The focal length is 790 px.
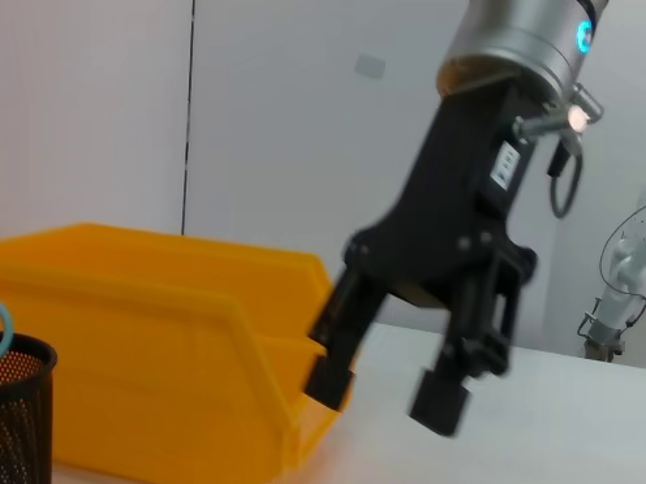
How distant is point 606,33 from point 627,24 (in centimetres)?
5.3

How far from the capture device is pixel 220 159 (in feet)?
2.882

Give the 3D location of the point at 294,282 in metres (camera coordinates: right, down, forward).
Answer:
(-0.018, 0.027, 0.522)

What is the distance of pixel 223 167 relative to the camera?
2.883ft

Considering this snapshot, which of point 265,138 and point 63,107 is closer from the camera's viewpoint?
point 63,107

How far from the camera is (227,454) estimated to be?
0.419 m

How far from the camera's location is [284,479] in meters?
0.463

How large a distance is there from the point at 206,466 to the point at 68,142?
355 mm

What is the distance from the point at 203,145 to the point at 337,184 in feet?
0.521

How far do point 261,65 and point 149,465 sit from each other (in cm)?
51.8

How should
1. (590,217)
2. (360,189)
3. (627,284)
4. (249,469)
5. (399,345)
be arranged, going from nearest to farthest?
(249,469)
(399,345)
(360,189)
(627,284)
(590,217)

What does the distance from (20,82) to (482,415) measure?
0.429 m

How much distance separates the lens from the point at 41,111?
0.634m

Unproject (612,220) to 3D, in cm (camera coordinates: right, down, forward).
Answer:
(76.4, -5.6, 213.1)

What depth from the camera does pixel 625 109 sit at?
82.33 inches

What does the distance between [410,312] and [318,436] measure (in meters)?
0.398

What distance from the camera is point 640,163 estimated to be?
2.100 m

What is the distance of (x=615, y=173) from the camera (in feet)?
6.943

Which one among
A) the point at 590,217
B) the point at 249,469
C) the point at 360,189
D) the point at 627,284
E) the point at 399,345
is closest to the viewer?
the point at 249,469

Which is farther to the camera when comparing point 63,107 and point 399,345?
point 399,345

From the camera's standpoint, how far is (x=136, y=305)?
16.35 inches

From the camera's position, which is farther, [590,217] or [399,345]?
[590,217]

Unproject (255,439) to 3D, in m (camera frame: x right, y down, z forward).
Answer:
(-0.035, 0.103, 0.411)
